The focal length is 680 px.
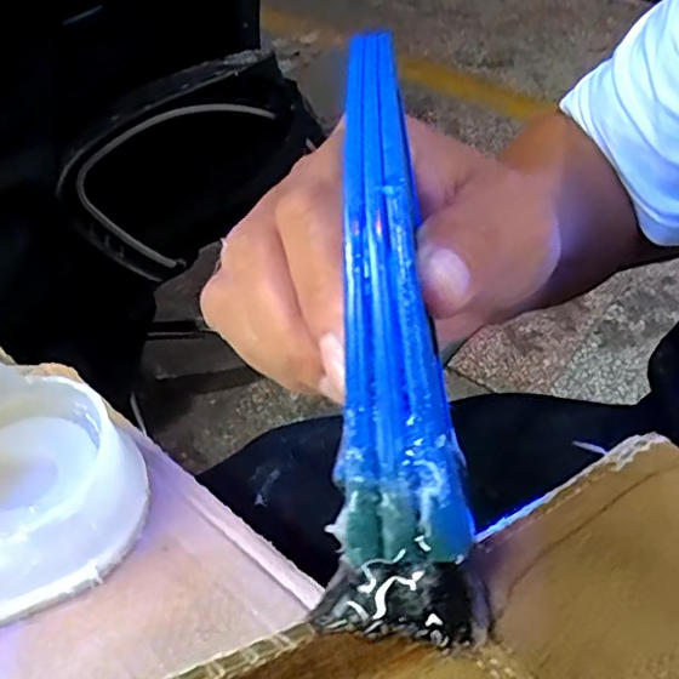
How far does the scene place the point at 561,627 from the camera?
130mm

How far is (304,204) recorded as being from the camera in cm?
15.7

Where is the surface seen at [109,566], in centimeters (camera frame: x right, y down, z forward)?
(-10.8, 10.7, 31.8)

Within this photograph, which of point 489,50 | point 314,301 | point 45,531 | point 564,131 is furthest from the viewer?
point 489,50

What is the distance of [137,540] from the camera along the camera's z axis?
32.8cm

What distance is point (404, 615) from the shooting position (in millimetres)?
125

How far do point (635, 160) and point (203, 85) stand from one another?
1.812 ft

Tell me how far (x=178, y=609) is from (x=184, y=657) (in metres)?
0.02

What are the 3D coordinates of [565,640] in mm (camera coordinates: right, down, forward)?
(43, 57, 129)

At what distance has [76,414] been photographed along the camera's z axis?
33.1 centimetres

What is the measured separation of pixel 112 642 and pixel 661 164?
33.3cm

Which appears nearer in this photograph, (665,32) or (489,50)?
(665,32)

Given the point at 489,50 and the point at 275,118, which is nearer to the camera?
the point at 275,118

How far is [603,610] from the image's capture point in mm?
134

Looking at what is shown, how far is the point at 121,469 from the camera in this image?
315mm

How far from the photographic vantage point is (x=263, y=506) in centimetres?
52.7

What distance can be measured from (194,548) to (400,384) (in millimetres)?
225

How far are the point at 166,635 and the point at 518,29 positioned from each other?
2.42 m

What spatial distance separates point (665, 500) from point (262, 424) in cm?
111.0

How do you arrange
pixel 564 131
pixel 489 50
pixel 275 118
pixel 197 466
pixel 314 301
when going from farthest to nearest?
pixel 489 50 > pixel 197 466 > pixel 275 118 > pixel 564 131 > pixel 314 301

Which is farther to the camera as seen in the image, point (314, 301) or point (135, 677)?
point (135, 677)

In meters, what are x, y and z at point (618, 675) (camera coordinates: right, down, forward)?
(0.054, 0.065, 0.130)

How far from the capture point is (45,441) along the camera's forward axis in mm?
331
